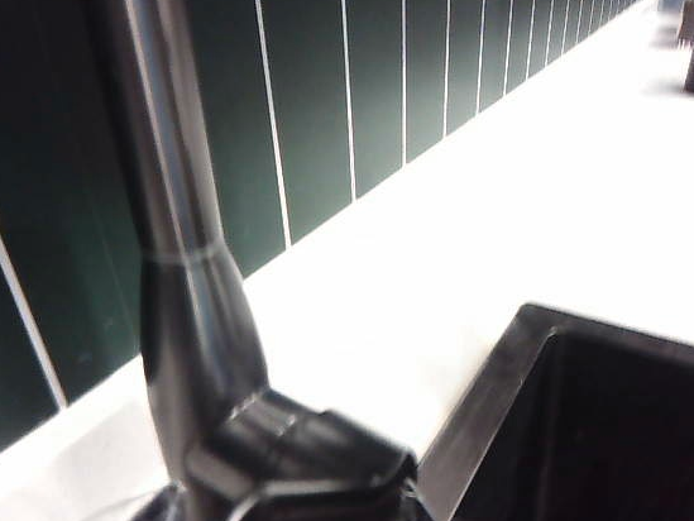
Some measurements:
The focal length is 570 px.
Query: distance from camera to the pipe at <177, 224>?
A: 2.9 inches
B: 6.3 inches
C: 1.3 inches
Result: B
Query: What's the length of the vector from the spot at pixel <387, 287> to the pipe at <177, 224>?
A: 30.1 inches
B: 17.9 inches
C: 50.6 inches
D: 10.7 inches
Result: D
Query: does the spot at pixel <44, 290> exceed 20 inches in distance from the camera
A: No
B: Yes
Result: A
Query: Depth to the spot at pixel <483, 392>, please.
A: 12.2 inches
B: 6.5 inches
C: 3.5 inches
D: 22.8 inches
Result: A
Query: Of the spot at pixel <97, 353> and the spot at pixel <225, 197>, which is a longer way from the camera?
A: the spot at pixel <97, 353>
B: the spot at pixel <225, 197>
Result: B
